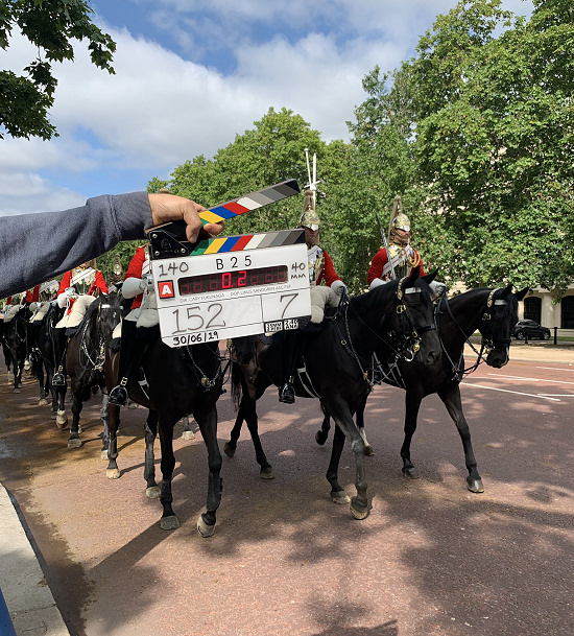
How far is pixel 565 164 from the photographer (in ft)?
78.4

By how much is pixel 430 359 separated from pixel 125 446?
5028 mm

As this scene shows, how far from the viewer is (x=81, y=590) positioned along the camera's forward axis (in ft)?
13.1

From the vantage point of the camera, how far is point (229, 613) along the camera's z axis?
144 inches

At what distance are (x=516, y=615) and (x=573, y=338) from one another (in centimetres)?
3372

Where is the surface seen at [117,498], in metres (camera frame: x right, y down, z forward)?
(-1.86, 1.98, 5.93)

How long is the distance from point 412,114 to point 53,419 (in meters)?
39.9

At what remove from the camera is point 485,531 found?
16.1ft

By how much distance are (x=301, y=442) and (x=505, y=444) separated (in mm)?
3006

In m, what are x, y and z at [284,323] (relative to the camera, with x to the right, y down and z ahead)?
(-0.01, 0.03, 2.99)

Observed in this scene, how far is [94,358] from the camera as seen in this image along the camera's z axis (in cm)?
808

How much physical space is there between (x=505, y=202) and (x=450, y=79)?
28.0 ft

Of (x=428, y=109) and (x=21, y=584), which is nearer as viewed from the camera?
(x=21, y=584)

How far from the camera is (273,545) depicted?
15.4 feet

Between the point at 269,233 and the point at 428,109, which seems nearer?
the point at 269,233

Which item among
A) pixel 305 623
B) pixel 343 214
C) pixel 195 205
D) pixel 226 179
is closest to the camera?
pixel 195 205

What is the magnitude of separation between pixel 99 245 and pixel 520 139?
25770mm

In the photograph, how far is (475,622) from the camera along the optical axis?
3.51m

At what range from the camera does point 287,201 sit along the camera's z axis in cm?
3534

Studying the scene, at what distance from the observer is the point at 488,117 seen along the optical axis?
24.0m

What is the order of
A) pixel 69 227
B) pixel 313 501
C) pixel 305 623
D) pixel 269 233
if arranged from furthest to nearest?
pixel 313 501
pixel 305 623
pixel 269 233
pixel 69 227

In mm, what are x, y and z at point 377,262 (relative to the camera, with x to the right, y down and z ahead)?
(1181, -724, 7074)

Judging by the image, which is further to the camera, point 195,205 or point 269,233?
point 269,233
